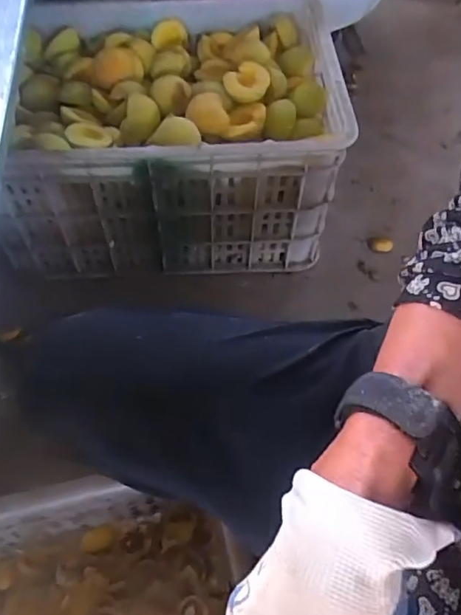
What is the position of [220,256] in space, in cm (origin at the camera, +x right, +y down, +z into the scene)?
(-1.8, -8.8, 88.8)

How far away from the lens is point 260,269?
923 millimetres

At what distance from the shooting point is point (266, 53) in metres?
0.832

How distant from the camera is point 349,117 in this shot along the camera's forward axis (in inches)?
27.26

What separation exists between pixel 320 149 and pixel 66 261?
1.470ft

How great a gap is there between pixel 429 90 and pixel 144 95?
3.030ft

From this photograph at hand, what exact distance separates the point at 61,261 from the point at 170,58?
14.80 inches

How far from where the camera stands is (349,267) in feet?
3.105

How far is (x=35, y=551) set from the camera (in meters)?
0.531

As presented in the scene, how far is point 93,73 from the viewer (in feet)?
2.618

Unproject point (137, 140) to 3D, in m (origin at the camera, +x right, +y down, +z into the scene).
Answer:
(-0.136, -0.243, 0.747)

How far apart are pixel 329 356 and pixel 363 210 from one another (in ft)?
2.173

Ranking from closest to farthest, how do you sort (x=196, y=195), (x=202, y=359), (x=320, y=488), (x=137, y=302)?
(x=320, y=488) → (x=202, y=359) → (x=196, y=195) → (x=137, y=302)

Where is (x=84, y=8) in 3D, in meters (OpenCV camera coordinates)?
(-0.255, -0.524, 0.887)

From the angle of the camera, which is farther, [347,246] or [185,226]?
[347,246]

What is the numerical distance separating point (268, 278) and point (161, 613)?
1.807 feet

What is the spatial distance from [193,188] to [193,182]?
0.013m

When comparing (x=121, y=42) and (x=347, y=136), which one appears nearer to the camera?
(x=347, y=136)

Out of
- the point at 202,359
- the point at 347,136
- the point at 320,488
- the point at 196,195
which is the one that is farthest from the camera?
the point at 196,195

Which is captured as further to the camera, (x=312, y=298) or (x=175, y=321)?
(x=312, y=298)

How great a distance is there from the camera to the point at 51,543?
53.8 centimetres

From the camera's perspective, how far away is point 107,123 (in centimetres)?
76.0

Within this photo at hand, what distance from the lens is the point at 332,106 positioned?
0.739 m
